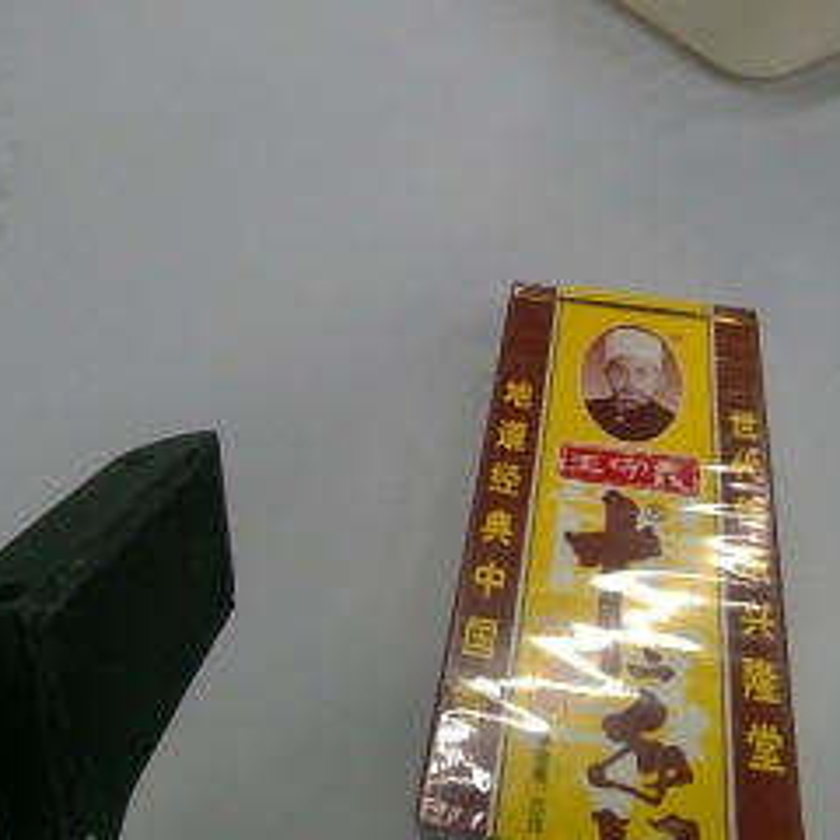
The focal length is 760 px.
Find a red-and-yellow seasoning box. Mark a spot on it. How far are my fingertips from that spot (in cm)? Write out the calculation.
Where the fingertips would meet: at (541, 470), depth ≈ 11.4 cm
Red-and-yellow seasoning box: at (614, 733), depth ≈ 12.1 cm
Forward = object depth − fingertip depth = 12.1 − 11.4 = 0.7 cm
Right of the fingertips ≈ 1.2 cm
Down from the fingertips ≈ 4.2 cm
Straight-line distance = √(forward² + right² + down²) = √(0.7² + 1.2² + 4.2²) = 4.4 cm
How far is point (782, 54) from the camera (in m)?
0.27
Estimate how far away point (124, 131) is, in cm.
25.7
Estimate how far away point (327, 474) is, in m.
0.18
